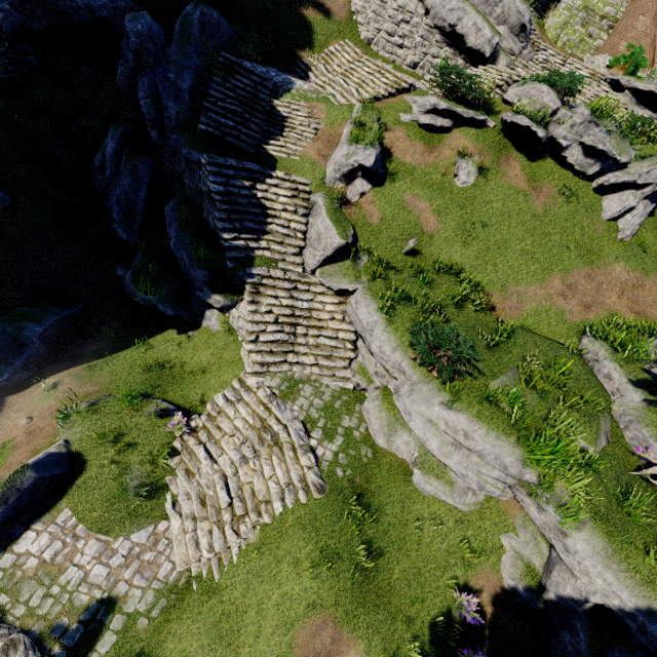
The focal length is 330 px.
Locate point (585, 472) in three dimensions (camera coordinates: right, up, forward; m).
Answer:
(5.88, -3.30, 7.51)

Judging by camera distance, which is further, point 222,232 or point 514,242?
point 514,242

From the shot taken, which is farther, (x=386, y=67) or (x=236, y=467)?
(x=386, y=67)

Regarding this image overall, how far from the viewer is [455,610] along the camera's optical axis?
7.43m

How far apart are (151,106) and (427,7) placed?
14439 millimetres

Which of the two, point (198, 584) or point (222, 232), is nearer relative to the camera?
point (198, 584)

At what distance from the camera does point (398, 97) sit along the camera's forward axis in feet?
47.8

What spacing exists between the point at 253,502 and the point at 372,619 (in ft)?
12.1

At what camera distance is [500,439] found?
25.6 ft

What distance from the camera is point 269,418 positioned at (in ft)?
31.4

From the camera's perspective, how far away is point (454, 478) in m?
8.66

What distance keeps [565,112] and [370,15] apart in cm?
1116

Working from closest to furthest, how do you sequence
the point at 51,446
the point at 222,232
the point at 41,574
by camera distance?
1. the point at 41,574
2. the point at 51,446
3. the point at 222,232

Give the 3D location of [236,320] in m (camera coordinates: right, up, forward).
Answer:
(-3.12, 0.26, 11.16)

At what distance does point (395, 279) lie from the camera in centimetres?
1192

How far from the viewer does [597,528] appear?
6.85 meters

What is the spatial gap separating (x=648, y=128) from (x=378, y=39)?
1344cm

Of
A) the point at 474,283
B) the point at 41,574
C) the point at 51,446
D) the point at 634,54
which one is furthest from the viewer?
the point at 634,54

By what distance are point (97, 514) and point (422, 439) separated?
8.39 metres

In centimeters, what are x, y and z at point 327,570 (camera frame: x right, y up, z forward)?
(-1, -535, 727)

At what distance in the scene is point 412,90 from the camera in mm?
14664

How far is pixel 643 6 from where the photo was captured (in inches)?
693

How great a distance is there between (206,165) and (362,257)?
6231 millimetres
